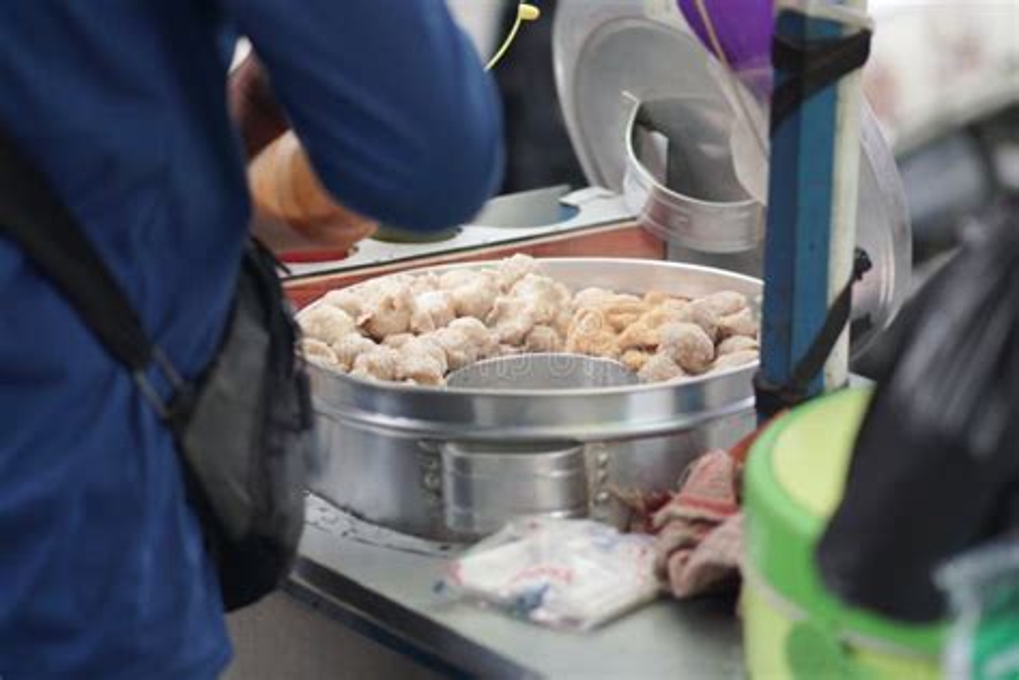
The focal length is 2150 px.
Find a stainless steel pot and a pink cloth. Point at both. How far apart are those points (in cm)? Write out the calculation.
Stainless steel pot: at (564, 427), depth ≈ 181.3 cm
Pink cloth: at (701, 528), depth ≈ 172.6 cm
Offset in the image plane ≈ 13.3 cm
Depth offset = 181.3 - 172.6 = 8.7 cm
Distance = √(offset in the image plane² + depth offset²) = √(13.3² + 8.7²) = 15.9 cm
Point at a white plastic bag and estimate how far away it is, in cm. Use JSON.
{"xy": [560, 571], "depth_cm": 173.0}
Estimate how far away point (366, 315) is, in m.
2.086
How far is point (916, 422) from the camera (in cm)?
128.1
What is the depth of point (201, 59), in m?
1.505
